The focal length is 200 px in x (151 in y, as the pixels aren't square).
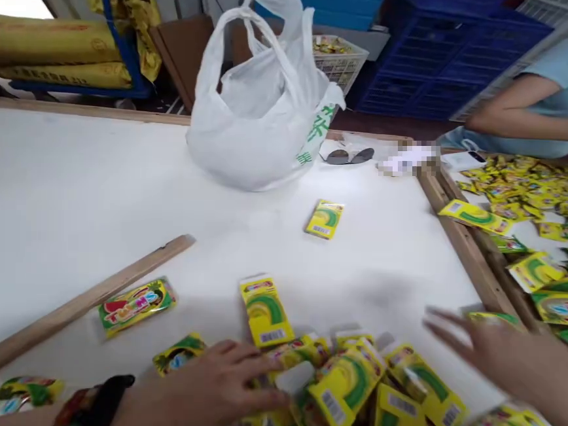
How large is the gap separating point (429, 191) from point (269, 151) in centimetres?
47.2

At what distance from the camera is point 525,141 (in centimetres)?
67.8

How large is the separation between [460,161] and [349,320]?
2.104ft

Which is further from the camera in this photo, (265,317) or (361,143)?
(361,143)

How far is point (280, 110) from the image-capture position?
27.9 centimetres

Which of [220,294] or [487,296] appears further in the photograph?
[487,296]

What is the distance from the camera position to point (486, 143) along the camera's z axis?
29.30 inches

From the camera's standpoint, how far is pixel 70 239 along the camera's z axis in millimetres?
530

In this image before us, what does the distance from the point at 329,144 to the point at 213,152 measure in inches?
15.47

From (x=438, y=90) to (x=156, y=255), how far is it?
2.629m

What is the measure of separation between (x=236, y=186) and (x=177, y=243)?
0.650 feet

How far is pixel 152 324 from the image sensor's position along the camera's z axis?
0.272 meters

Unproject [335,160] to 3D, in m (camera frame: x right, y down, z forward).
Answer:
(0.130, -0.184, 0.561)

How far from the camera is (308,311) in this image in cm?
36.1

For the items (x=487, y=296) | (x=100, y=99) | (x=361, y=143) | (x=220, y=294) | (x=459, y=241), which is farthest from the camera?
(x=100, y=99)

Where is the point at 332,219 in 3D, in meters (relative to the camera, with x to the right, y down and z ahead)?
(0.099, 0.018, 0.446)

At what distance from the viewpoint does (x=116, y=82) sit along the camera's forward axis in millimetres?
1176

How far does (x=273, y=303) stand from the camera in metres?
0.319

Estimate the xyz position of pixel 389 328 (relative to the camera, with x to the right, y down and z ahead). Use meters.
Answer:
(0.170, 0.253, 0.358)

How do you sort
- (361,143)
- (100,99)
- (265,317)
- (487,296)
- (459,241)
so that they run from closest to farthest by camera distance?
(265,317), (487,296), (459,241), (361,143), (100,99)

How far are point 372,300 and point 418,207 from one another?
312 mm

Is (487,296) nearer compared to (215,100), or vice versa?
(215,100)

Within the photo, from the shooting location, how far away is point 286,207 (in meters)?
0.463
